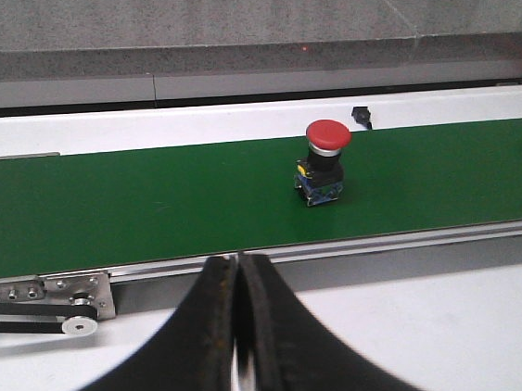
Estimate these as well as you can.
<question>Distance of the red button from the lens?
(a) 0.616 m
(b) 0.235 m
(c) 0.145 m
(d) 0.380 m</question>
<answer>(d) 0.380 m</answer>
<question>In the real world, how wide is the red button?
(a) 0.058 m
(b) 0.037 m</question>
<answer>(b) 0.037 m</answer>
